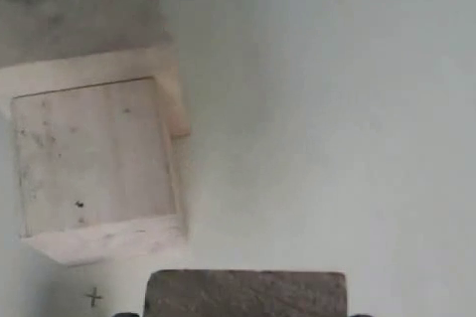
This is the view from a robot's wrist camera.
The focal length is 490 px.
The width across the smallest cube near (97, 173) works out to 6 centimeters.
The camera depth at the smallest cube near (97, 173) is 19 centimeters.
